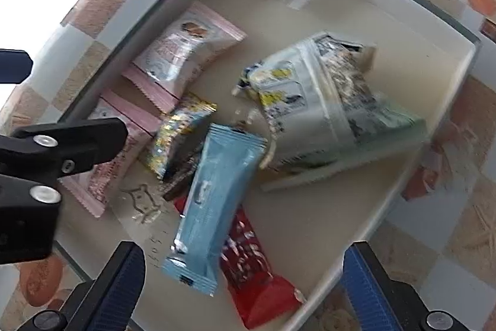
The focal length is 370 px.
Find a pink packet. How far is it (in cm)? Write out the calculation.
Location: (198, 37)
Endpoints: (144, 94), (221, 16)
Span in the image = sqrt((221 - 144)**2 + (94 - 16)**2) = 110 px
Physical span ~ 7.9 cm
Depth = focal length * physical span / span in the image = 370 * 7.9 / 110 = 26.6 cm
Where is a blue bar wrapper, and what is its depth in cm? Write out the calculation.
Location: (231, 157)
Endpoints: (186, 284), (240, 132)
Span in the image = sqrt((240 - 186)**2 + (284 - 132)**2) = 161 px
Physical span ~ 9.7 cm
Depth = focal length * physical span / span in the image = 370 * 9.7 / 161 = 22.3 cm
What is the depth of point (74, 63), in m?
0.279
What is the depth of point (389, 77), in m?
0.242
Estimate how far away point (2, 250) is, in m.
0.075
